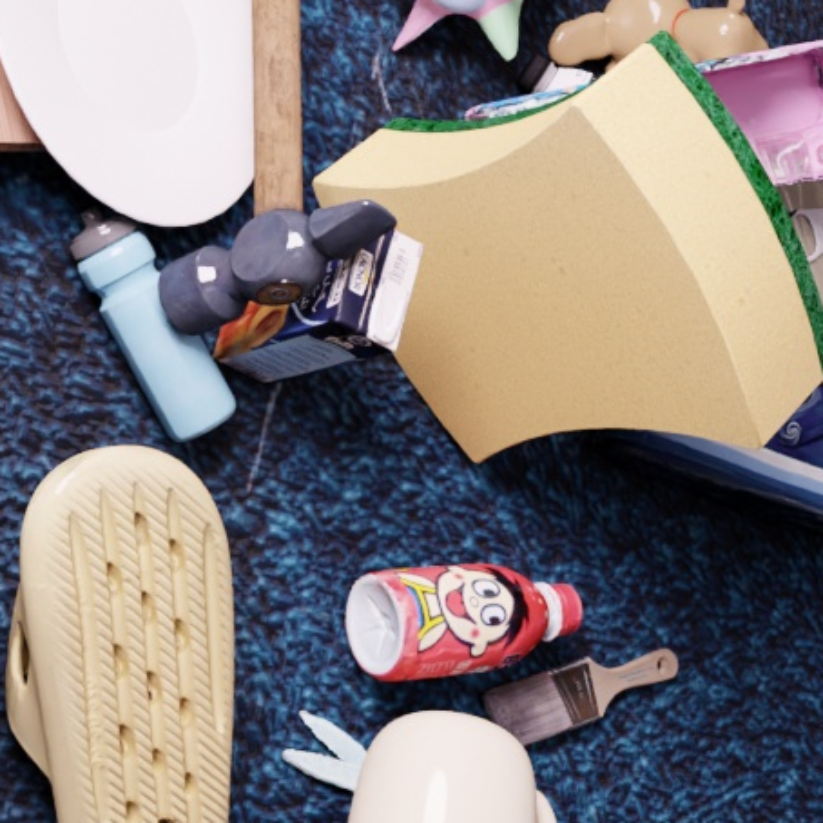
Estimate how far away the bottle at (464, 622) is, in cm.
93.5
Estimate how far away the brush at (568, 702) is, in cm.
100.0
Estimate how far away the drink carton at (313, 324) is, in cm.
87.2
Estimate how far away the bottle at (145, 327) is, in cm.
86.9
